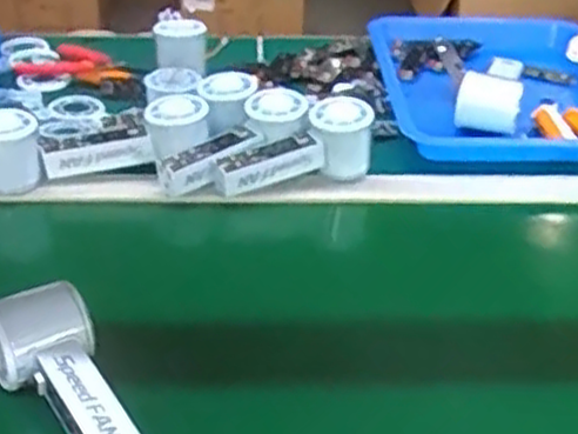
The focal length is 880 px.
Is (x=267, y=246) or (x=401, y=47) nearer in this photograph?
(x=267, y=246)

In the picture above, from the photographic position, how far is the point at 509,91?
0.88 meters

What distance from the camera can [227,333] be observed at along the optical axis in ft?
2.09

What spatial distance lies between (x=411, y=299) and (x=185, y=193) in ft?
0.88

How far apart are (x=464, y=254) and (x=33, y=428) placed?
453mm

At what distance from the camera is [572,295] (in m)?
0.87

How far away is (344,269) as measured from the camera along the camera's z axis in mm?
874

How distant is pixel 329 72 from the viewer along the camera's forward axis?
1001 mm

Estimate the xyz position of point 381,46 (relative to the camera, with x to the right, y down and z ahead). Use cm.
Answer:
(10.9, -20.2, 104.9)

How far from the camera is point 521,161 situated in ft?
2.79

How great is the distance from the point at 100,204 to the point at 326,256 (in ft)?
0.73

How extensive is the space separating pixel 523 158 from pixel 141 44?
45.1cm

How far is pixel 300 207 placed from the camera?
80.9 centimetres

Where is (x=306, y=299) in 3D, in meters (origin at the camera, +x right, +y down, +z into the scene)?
(0.017, 0.084, 0.896)

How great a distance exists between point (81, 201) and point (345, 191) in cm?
24.0

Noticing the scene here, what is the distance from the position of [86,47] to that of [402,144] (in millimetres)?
394

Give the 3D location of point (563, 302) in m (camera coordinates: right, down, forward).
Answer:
(0.272, 0.085, 0.872)

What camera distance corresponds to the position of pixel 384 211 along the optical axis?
827 mm

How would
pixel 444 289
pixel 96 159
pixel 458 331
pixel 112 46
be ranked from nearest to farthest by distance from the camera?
1. pixel 458 331
2. pixel 96 159
3. pixel 444 289
4. pixel 112 46

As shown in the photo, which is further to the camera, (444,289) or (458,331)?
(444,289)

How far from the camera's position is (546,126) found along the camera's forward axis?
33.98 inches

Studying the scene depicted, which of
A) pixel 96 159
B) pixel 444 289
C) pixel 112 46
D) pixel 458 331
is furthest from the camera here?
pixel 112 46

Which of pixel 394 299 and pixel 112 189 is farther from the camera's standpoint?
pixel 394 299
